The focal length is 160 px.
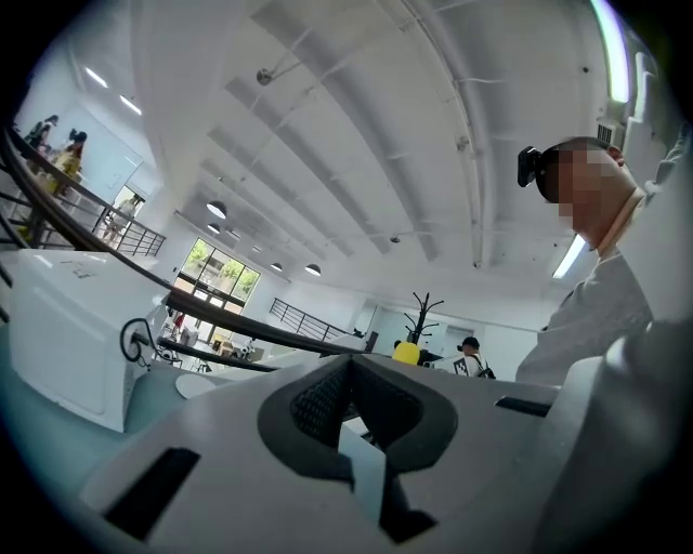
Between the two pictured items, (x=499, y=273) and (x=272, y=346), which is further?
(x=272, y=346)

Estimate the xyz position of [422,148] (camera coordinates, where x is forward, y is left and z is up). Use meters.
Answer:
(1.826, -1.035, 1.774)

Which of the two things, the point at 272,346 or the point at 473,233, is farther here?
the point at 272,346

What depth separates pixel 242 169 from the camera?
335.4cm

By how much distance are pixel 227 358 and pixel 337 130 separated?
10.079 ft

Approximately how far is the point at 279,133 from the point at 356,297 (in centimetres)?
474.7

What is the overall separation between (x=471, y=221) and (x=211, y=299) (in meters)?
8.996

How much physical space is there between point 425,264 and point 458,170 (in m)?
2.779

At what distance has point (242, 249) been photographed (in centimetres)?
565.3

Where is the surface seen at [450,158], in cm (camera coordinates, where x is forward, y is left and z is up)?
(175.4, -141.5, 162.4)

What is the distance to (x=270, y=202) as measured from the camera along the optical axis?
447.9cm

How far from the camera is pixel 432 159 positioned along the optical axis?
1906mm

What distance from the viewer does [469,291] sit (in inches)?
131.83

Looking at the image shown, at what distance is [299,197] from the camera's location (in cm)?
405.3

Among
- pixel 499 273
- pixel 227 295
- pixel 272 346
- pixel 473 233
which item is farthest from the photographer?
pixel 272 346

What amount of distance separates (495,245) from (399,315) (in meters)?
3.773

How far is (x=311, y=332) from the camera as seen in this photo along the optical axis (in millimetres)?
5640

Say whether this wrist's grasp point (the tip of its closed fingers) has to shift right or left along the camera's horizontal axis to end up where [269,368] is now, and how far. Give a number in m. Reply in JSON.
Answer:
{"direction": "left", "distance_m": 0.451}

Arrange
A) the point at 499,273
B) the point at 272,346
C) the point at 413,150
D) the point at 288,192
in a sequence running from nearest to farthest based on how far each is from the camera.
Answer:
the point at 413,150
the point at 499,273
the point at 288,192
the point at 272,346

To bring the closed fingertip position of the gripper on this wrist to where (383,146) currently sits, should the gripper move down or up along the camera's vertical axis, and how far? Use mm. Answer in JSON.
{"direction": "up", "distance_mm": 1991}

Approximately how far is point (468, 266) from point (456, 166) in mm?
2689

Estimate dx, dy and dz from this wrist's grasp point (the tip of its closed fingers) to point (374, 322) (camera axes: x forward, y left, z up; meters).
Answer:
(5.628, -0.918, -1.656)

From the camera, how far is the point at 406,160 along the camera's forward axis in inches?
83.15

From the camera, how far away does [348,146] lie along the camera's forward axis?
2.299m

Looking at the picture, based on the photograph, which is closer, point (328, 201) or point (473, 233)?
point (473, 233)

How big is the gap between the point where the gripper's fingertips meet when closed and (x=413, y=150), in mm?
2746

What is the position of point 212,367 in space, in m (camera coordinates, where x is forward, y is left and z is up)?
(4.001, 4.406, -2.986)
